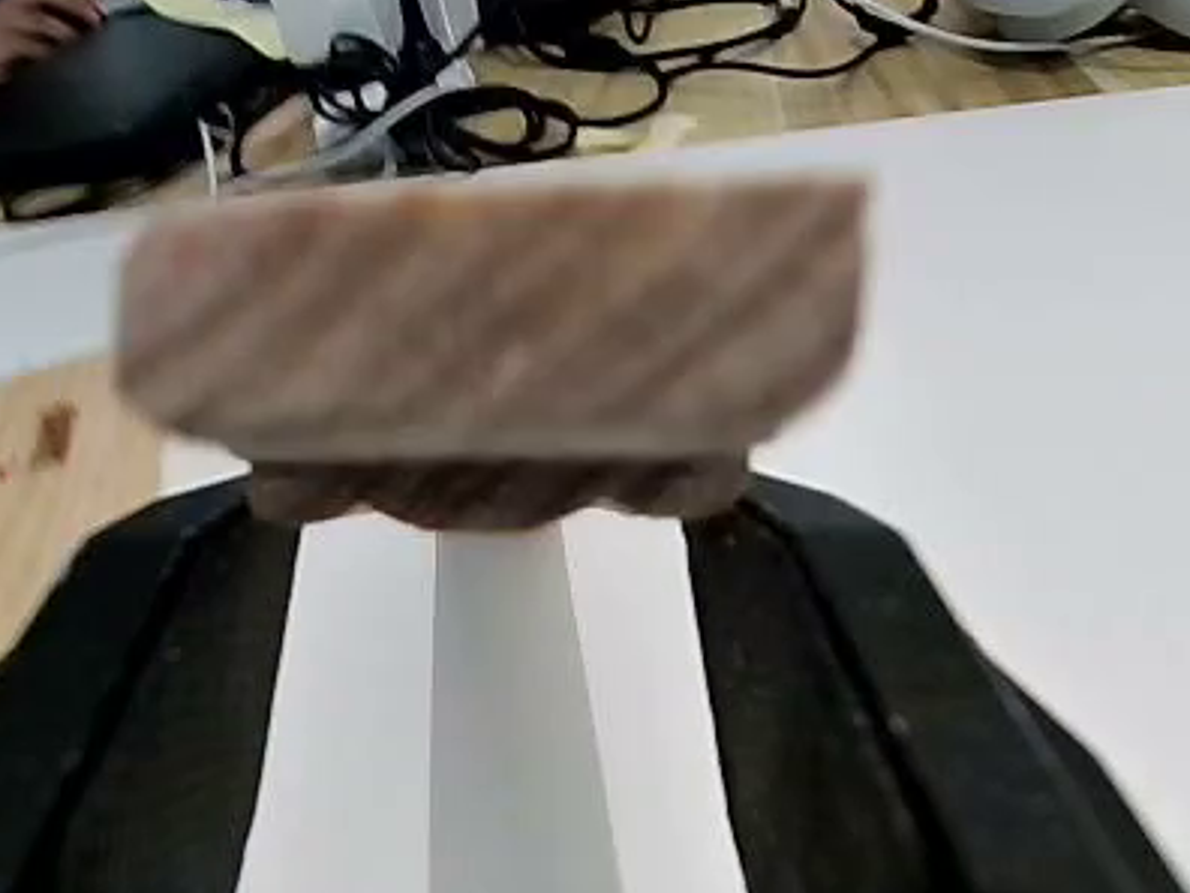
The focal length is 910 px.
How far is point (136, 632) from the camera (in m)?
0.065
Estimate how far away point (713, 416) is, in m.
0.064
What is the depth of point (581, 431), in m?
0.065
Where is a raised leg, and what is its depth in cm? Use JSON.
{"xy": [494, 314], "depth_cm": 6.3}
